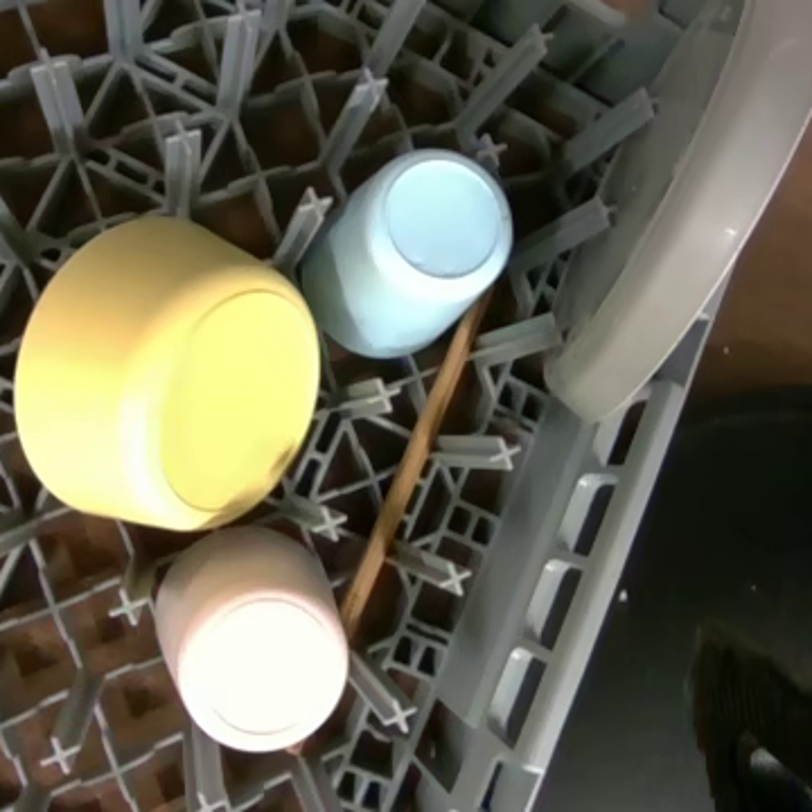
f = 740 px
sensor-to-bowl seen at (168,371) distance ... 8.9 inches
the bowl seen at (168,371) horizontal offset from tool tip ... 2.0 inches left
